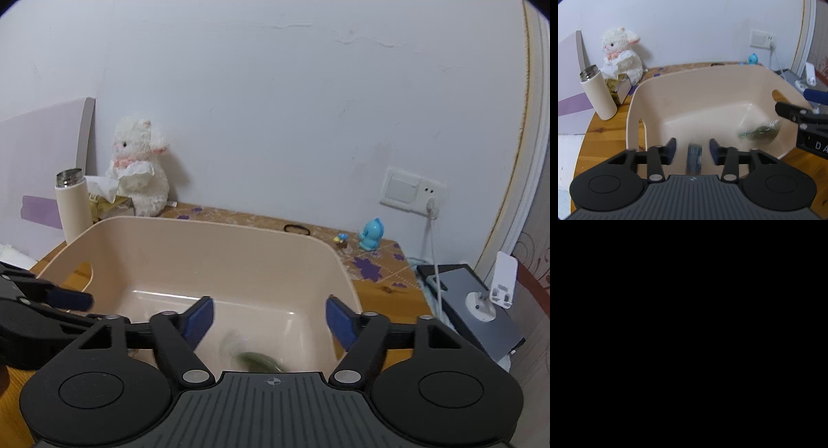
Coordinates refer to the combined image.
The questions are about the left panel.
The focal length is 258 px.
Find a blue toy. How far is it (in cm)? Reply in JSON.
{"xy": [371, 234], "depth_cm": 52.8}
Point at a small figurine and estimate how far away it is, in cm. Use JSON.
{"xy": [341, 240], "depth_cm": 53.8}
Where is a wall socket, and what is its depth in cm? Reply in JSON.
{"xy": [410, 190], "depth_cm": 54.7}
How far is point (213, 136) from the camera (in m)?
0.548
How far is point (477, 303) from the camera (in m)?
0.456
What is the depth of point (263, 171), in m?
0.579
